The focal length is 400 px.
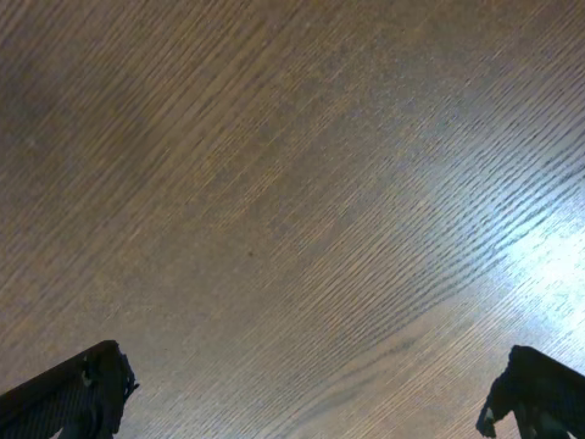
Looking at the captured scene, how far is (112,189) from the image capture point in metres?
0.217

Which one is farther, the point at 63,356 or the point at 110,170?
the point at 63,356

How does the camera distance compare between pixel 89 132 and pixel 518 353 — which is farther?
pixel 89 132

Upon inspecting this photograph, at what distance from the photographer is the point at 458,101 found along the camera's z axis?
0.207 meters

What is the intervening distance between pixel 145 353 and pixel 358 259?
140 mm

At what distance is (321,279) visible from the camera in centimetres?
23.2

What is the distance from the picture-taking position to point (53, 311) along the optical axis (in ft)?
0.768

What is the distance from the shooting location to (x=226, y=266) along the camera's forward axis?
0.229 metres

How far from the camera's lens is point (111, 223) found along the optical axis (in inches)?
8.72

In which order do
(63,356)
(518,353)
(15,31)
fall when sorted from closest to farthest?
(518,353), (15,31), (63,356)

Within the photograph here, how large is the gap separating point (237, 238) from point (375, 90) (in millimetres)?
110

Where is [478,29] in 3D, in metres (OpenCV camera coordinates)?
(0.096, -0.098, 0.198)

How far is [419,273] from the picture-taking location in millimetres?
232

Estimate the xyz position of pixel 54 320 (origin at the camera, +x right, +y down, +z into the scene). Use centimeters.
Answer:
(-13.8, 5.8, 23.5)

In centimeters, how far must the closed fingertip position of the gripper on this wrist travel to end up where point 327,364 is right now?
16.2

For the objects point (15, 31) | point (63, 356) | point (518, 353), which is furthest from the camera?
point (63, 356)

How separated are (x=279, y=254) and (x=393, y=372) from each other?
0.353ft

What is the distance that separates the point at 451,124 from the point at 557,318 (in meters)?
0.145

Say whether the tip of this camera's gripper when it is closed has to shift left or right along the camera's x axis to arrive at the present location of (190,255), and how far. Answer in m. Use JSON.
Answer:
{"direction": "left", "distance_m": 0.062}

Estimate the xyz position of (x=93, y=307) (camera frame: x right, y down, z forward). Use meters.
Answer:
(-0.115, 0.051, 0.234)

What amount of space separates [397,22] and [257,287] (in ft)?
0.530

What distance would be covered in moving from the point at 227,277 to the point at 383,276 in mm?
91

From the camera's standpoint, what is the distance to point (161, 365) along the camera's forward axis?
244 millimetres

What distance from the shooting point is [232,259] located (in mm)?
228

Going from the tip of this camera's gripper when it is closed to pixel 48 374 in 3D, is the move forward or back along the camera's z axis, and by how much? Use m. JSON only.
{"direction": "back", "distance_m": 0.019}

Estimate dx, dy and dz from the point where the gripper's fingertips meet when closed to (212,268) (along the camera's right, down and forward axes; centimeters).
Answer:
(-5.0, -0.6, 13.4)

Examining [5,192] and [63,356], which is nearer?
[5,192]
